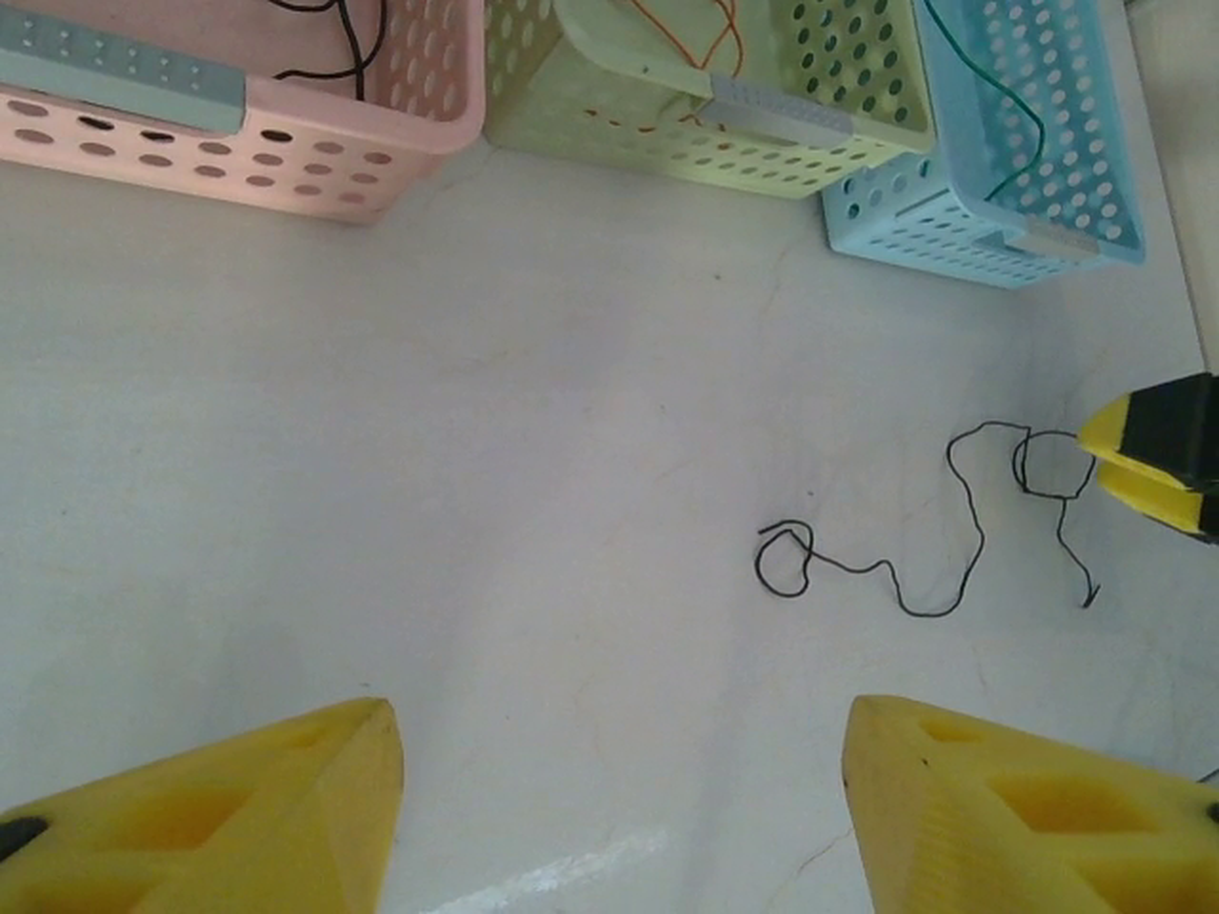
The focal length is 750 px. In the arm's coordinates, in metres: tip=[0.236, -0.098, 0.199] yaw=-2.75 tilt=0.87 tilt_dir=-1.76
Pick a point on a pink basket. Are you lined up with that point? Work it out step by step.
Pink basket: at (311, 153)
Where the gripper would land if lowered straight down: (318, 679)
Error right in the image ≈ -0.025 m
Error up in the image ≈ 0.153 m
Image right, in the arm's axes = (cos(yaw), sin(yaw)) = (cos(-2.75), sin(-2.75)) = (-0.924, -0.382)
Image up, in the arm's axes = (-sin(yaw), cos(yaw)) = (0.382, -0.924)
Move = error right * image right + error up * image up = -0.025 * (-0.924, -0.382) + 0.153 * (0.382, -0.924) = (0.082, -0.132) m
Target = tip + move = (0.236, -0.098) + (0.082, -0.132) = (0.318, -0.230) m
Length of the move = sqrt(0.082^2 + (-0.132)^2) = 0.155 m
Lined up (within 0.02 m)? 0.155 >= 0.02, so no
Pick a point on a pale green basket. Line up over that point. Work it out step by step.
Pale green basket: at (595, 96)
Where the gripper would land if lowered straight down: (318, 679)
Error right in the image ≈ 0.070 m
Error up in the image ≈ 0.210 m
Image right, in the arm's axes = (cos(yaw), sin(yaw)) = (cos(-2.75), sin(-2.75)) = (-0.924, -0.382)
Image up, in the arm's axes = (-sin(yaw), cos(yaw)) = (0.382, -0.924)
Move = error right * image right + error up * image up = 0.070 * (-0.924, -0.382) + 0.210 * (0.382, -0.924) = (0.016, -0.221) m
Target = tip + move = (0.236, -0.098) + (0.016, -0.221) = (0.252, -0.319) m
Length of the move = sqrt(0.016^2 + (-0.221)^2) = 0.222 m
Lined up already (within 0.02 m)? 0.222 >= 0.02, so no
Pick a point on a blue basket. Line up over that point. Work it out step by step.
Blue basket: at (920, 214)
Where the gripper would land if lowered straight down: (318, 679)
Error right in the image ≈ 0.251 m
Error up in the image ≈ 0.213 m
Image right, in the arm's axes = (cos(yaw), sin(yaw)) = (cos(-2.75), sin(-2.75)) = (-0.924, -0.382)
Image up, in the arm's axes = (-sin(yaw), cos(yaw)) = (0.382, -0.924)
Move = error right * image right + error up * image up = 0.251 * (-0.924, -0.382) + 0.213 * (0.382, -0.924) = (-0.151, -0.293) m
Target = tip + move = (0.236, -0.098) + (-0.151, -0.293) = (0.085, -0.391) m
Length of the move = sqrt((-0.151)^2 + (-0.293)^2) = 0.330 m
Lined up already (within 0.02 m)? 0.330 >= 0.02, so no
